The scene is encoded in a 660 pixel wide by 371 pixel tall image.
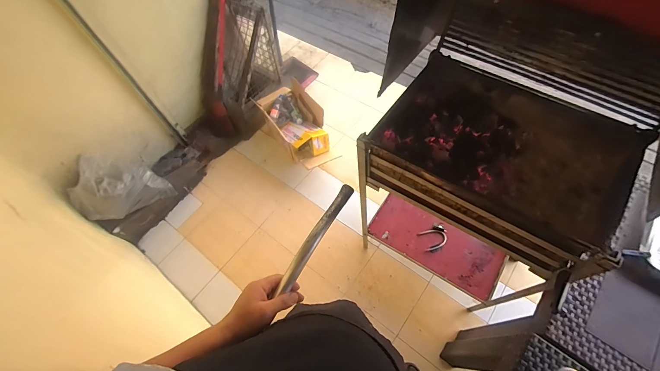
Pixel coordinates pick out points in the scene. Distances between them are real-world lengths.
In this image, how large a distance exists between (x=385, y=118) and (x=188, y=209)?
1.260 m

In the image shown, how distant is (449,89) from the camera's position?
2.945 ft

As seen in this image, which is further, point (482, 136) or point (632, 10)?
point (482, 136)

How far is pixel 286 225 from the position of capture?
1.614 meters

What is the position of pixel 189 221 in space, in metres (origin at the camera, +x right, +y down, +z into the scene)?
(-0.745, 0.191, 1.589)

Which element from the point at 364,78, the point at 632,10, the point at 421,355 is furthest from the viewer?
the point at 364,78

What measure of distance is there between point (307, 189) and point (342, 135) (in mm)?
400

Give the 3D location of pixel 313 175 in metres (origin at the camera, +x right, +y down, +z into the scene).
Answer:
(-0.094, -0.059, 1.739)

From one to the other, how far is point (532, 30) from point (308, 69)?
1660 mm

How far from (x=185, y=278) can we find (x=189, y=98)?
3.383 feet

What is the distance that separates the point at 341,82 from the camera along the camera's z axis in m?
2.189

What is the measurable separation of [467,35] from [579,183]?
0.502 metres

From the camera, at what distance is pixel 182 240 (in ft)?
5.073

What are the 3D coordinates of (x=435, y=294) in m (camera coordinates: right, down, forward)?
(0.492, 0.510, 1.402)

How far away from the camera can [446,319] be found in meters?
1.349

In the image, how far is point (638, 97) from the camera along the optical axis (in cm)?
70.9

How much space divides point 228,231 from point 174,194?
34.6 cm

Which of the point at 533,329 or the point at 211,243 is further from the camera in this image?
the point at 211,243

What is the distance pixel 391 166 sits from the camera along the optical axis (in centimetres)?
80.5

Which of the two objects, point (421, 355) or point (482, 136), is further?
point (421, 355)

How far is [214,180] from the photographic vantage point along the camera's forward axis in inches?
69.16

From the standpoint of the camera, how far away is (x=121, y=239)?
55.65 inches

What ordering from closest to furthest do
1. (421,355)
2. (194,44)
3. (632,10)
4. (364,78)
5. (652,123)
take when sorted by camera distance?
(632,10) < (652,123) < (421,355) < (194,44) < (364,78)
